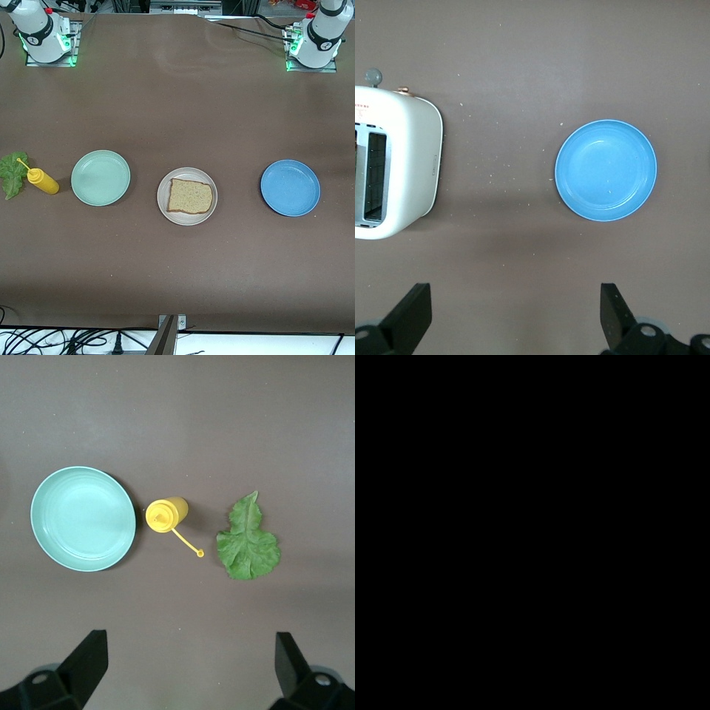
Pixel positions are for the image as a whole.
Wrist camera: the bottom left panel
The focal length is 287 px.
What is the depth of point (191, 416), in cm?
51.6
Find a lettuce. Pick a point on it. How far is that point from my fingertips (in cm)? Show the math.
Where the fingertips would meet: pixel (194, 638), depth ≈ 16.4 cm
Lettuce: pixel (249, 544), depth ≈ 54.6 cm
Forward = object depth − fingertip depth = 54.6 − 16.4 = 38.2 cm
Right of the fingertips ≈ 8.0 cm
Down from the fingertips ≈ -4.0 cm
Distance = √(forward² + right² + down²) = √(38.2² + 8.0² + (-4.0)²) = 39.2 cm
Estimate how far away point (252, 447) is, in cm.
52.3
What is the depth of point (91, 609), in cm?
59.2
